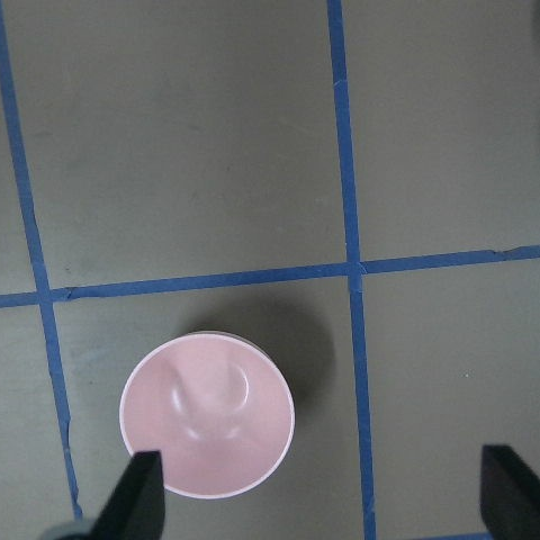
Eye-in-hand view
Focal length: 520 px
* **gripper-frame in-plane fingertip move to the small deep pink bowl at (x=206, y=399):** Left 72 mm; down 67 mm
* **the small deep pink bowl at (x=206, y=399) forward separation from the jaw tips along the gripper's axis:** 240 mm
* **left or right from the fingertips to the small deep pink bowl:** Left
